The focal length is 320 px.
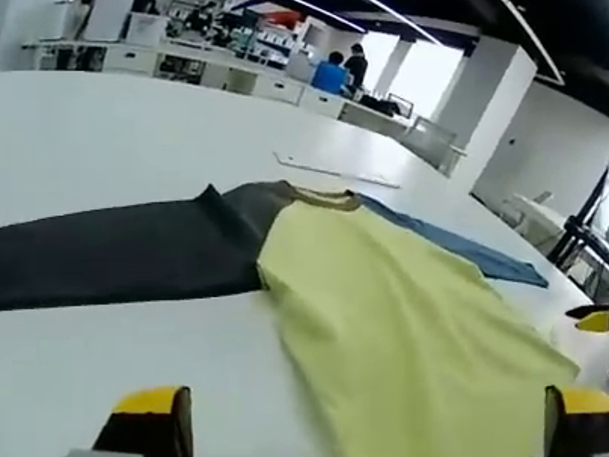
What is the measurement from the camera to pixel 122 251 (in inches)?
9.23

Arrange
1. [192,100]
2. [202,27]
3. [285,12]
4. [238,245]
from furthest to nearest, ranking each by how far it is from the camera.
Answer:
[285,12]
[202,27]
[192,100]
[238,245]

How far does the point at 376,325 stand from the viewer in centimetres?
25.3

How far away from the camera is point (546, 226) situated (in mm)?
1817

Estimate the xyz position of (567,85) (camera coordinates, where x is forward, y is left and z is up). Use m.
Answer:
(3.378, -3.994, 2.470)

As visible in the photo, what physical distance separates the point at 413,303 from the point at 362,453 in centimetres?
18.2

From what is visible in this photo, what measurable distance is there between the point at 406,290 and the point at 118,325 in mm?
274

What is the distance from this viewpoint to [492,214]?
849 mm

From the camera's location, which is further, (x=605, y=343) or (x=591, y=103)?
(x=591, y=103)

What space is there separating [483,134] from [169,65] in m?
4.611

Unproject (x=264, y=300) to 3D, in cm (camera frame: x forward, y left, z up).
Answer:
(24.9, 3.3, -5.7)

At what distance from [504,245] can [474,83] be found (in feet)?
13.911

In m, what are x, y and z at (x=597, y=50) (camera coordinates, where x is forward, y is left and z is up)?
(2.013, -3.167, 2.232)

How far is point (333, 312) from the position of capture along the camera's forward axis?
0.245 metres

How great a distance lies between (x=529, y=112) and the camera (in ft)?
13.083

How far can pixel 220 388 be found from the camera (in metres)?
0.169

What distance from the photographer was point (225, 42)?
503.1 centimetres

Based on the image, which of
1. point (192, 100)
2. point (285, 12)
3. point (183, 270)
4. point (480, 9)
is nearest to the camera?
point (183, 270)

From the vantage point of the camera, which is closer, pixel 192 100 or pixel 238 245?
pixel 238 245

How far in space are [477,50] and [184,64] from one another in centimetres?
430.5

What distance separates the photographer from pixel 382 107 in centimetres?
288.2

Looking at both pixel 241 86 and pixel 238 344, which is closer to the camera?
pixel 238 344

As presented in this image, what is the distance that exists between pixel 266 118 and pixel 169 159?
1.467 feet
